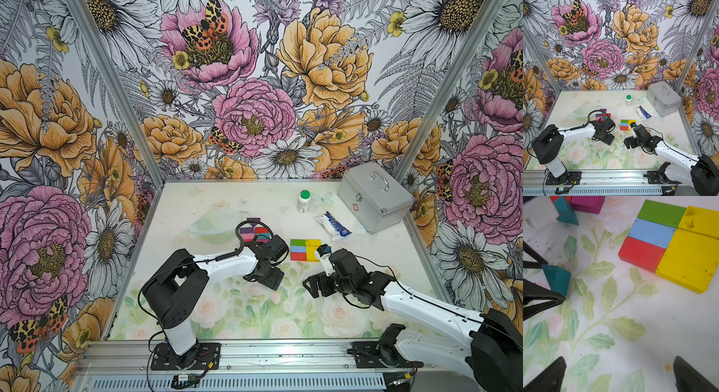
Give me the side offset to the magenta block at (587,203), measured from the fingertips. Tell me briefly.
Close to 59 millimeters left.
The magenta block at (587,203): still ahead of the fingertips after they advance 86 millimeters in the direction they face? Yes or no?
yes
